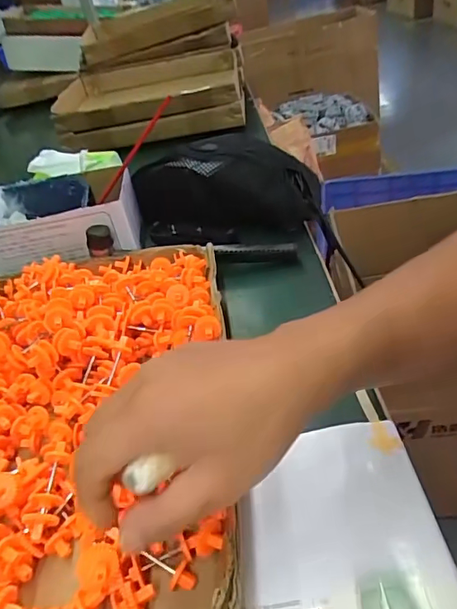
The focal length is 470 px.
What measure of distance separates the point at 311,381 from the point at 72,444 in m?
0.213

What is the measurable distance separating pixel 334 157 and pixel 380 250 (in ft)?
3.076

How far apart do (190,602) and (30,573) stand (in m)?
0.100

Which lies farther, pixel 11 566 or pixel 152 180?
pixel 152 180

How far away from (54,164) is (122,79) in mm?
451

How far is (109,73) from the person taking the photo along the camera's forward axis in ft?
3.460

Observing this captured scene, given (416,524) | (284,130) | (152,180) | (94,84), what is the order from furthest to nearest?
(284,130)
(94,84)
(152,180)
(416,524)

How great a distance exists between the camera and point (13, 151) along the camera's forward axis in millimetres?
1527

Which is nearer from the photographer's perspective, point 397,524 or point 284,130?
point 397,524

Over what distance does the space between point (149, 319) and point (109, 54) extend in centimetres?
88.3

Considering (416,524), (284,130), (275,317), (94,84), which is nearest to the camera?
(416,524)

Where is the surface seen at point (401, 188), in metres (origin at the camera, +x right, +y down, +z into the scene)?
(0.552, -0.371, 1.462)

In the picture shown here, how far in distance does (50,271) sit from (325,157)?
1544mm

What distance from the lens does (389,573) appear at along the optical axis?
0.923 ft

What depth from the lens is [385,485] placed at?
1.055ft

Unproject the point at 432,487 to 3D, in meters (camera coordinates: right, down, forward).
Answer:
(0.399, 0.355, 0.929)

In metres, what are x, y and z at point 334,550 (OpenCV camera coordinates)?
(0.066, 0.151, 0.298)

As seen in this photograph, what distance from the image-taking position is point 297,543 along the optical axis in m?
0.304

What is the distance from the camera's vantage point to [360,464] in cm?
33.5

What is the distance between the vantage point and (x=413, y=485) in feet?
1.035

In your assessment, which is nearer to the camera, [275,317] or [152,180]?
[275,317]

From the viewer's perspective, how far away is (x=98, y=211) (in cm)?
52.9

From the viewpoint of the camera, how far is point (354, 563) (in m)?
0.290
